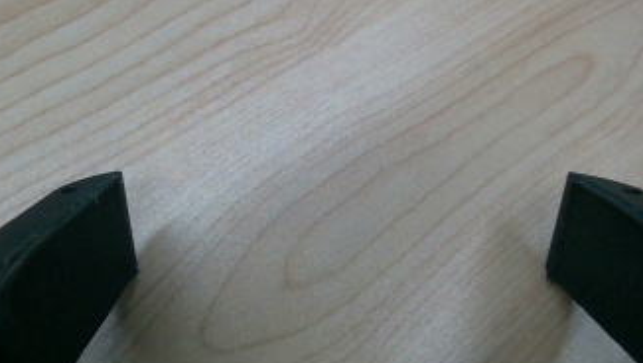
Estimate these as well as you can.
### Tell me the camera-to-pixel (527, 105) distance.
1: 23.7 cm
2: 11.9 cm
2

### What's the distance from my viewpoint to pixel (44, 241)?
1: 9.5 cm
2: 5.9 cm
2

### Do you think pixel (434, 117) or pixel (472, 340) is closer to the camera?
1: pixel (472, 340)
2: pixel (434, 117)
1

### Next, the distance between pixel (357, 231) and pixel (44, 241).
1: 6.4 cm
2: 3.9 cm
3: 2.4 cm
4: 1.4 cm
1

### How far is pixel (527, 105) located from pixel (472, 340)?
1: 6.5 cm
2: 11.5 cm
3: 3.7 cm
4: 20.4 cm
1

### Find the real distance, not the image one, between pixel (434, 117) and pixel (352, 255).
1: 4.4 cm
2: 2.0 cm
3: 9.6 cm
1

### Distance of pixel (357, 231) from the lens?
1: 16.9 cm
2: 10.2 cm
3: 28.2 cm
2

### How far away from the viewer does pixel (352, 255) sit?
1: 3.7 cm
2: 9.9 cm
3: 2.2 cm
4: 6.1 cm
2

